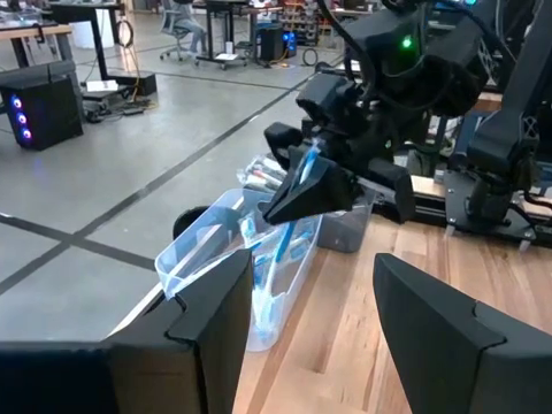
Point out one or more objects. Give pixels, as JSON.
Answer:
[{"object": "clear plastic bin", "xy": [265, 311]}]

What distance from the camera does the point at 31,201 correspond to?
2.377 metres

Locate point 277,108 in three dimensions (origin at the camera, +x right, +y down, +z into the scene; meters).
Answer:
(0.021, -1.118, 4.246)

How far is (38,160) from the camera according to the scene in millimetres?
2914

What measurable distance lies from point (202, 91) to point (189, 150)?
187.7cm

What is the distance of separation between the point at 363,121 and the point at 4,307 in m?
1.835

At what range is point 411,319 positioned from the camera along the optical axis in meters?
0.081

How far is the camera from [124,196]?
2465mm

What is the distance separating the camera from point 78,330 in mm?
1489

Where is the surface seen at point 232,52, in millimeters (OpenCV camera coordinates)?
(-661, -2374, 5730)

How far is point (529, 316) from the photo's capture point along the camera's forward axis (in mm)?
434

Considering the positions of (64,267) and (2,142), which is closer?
(64,267)

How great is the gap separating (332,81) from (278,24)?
19.320 feet

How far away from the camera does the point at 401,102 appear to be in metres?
0.359

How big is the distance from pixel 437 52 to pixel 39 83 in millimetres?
3446

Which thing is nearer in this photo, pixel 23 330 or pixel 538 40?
pixel 538 40

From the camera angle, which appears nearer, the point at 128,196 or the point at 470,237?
the point at 470,237

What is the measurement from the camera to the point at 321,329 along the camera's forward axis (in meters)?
0.414
